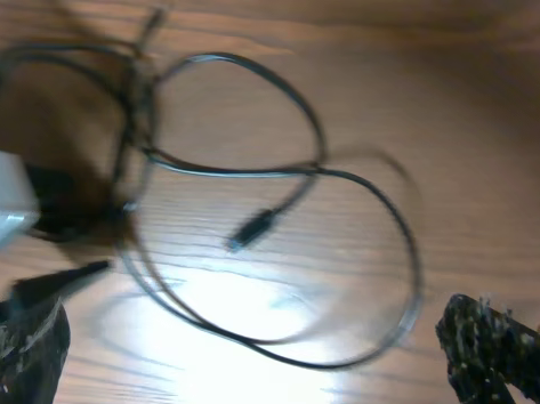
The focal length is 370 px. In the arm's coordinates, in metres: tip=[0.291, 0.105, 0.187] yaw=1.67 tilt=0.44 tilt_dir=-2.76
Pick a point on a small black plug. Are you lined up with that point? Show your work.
Small black plug: pixel (257, 226)
Where the gripper would land: (281, 245)
Error right in the image ≈ -0.019 m
Error up in the image ≈ 0.015 m
Image right, in the arm's axes = (cos(yaw), sin(yaw)) = (cos(1.67), sin(1.67)) = (-0.099, 0.995)
Image up, in the arm's axes = (-sin(yaw), cos(yaw)) = (-0.995, -0.099)
Move = error right × image right + error up × image up = -0.019 × (-0.099, 0.995) + 0.015 × (-0.995, -0.099) = (-0.013, -0.020) m
Goal = tip + move = (0.291, 0.105) + (-0.013, -0.020) = (0.278, 0.085) m
Length of the move = √((-0.013)² + (-0.020)²) = 0.024 m
Lined up (within 0.02 m)? 0.024 ≥ 0.02, so no
